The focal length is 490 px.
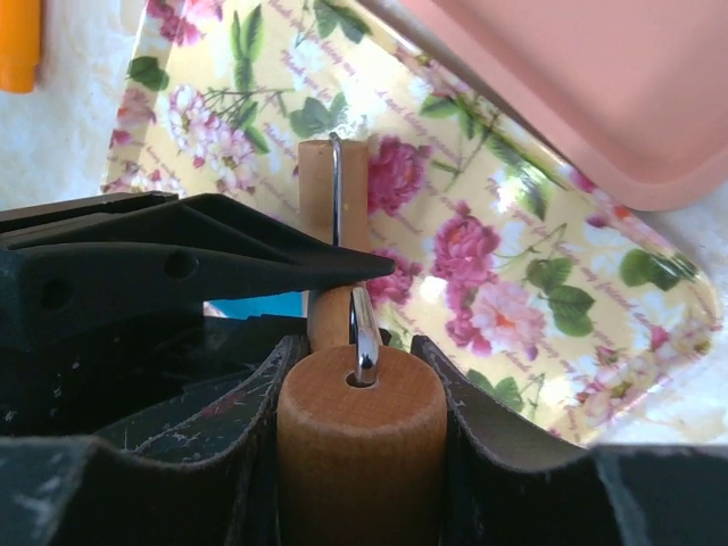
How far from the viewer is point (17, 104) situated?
36.6cm

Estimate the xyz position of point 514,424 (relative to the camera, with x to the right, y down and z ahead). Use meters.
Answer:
(0.025, 0.025, 0.081)

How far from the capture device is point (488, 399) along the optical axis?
9.4 cm

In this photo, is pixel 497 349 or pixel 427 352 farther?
pixel 497 349

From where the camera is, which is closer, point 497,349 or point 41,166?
point 497,349

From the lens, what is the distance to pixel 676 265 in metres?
0.17

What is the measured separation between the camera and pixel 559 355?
0.683 feet

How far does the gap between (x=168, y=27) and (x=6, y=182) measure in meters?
0.24

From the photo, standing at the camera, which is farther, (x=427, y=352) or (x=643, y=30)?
(x=643, y=30)

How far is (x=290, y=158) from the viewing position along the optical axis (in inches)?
9.88

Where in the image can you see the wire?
(362, 330)

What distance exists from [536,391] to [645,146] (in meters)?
0.11

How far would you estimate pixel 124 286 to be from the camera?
12.5 centimetres

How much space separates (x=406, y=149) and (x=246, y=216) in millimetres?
78

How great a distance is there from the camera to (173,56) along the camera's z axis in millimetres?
274

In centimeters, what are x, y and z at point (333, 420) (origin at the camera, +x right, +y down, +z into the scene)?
(-0.5, 2.5, 8.3)

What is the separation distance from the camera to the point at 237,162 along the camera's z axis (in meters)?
0.27

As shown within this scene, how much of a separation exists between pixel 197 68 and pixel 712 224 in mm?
253
